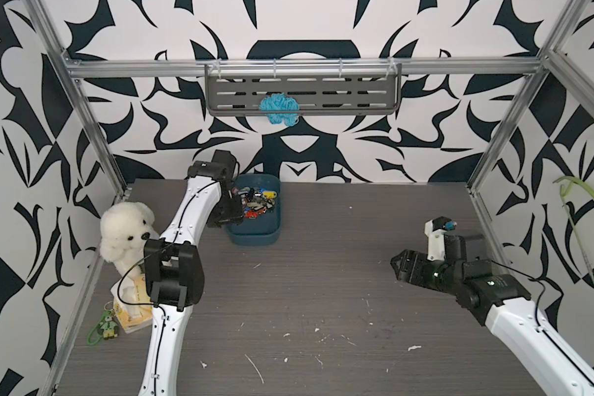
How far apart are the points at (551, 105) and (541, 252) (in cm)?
40.4
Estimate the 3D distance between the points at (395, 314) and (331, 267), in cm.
20.8
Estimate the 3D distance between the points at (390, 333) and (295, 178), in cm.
57.7
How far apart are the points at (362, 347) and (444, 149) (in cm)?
66.8
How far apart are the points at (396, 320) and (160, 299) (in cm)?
57.7
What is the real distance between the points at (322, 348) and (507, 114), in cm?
82.9
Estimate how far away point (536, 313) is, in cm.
53.1
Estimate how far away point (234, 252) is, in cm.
106.2
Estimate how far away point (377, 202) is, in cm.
122.1
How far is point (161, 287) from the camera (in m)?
0.67
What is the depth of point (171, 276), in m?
0.68
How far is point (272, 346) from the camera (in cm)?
90.4
